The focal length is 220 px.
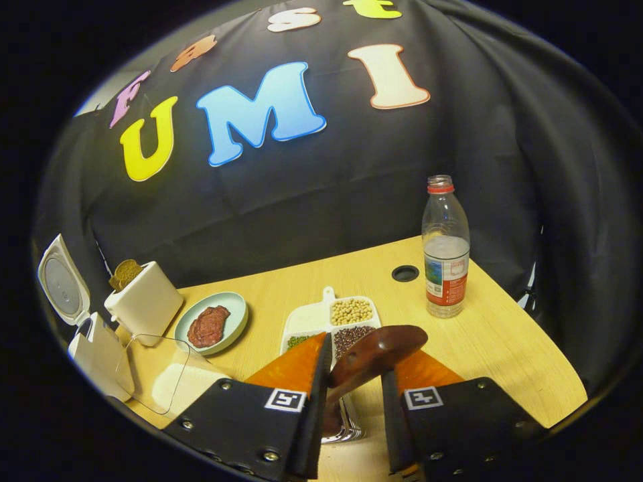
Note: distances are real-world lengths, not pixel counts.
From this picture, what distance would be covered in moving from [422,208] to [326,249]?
0.283 metres

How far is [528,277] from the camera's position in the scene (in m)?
0.413

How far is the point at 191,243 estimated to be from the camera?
1.924 feet

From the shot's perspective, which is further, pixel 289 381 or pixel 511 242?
pixel 511 242

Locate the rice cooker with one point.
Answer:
(66, 294)

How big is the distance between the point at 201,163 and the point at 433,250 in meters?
0.606

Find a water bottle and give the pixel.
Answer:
(447, 252)

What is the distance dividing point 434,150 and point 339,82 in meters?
0.321

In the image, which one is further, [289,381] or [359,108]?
[359,108]

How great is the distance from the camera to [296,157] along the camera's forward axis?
491 mm

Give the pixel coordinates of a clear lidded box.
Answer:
(170,375)

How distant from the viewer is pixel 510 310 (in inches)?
8.15

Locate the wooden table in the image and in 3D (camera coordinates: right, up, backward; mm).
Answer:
(512, 348), at (229, -154, -153)

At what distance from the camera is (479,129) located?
37.3 centimetres

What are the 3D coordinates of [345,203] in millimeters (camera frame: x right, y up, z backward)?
(57, 106, -524)

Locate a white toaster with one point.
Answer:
[144,304]

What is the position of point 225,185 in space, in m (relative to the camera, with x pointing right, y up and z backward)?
(-0.263, 0.166, -0.524)

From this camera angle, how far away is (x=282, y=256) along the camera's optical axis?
0.590m

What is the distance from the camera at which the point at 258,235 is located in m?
0.570

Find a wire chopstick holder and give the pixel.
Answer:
[343, 426]

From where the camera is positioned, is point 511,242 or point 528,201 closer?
point 528,201

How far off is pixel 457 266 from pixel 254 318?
369 millimetres

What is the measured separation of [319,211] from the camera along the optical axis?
53.6 cm
